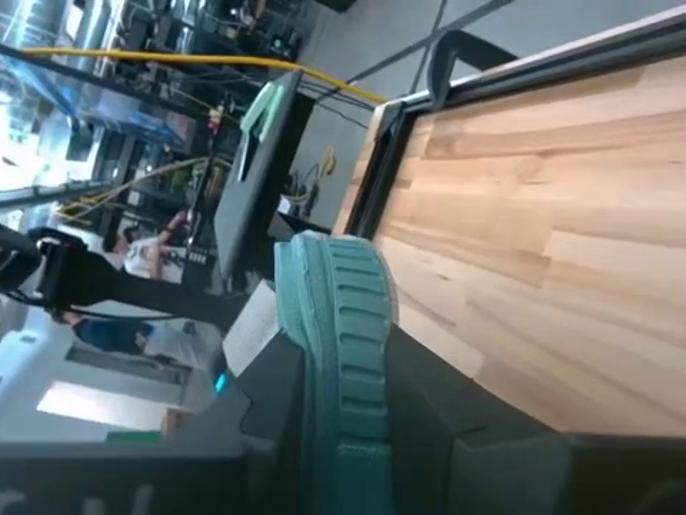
**depth from camera for the surface at (142, 163)
I need it in feet. Just the number.**
16.2

**Is the surface at (239, 325) nearer to the camera than the surface at (90, 418), or the other way round?**
surface at (239, 325)

**Estimate, in the real 3D scene, the distance from the surface at (685, 374) to the surface at (488, 36). I need it in feet. Just the number.**
7.9

**distance from camera to the surface at (685, 374)? I need it in feet. Just the number.**
0.9

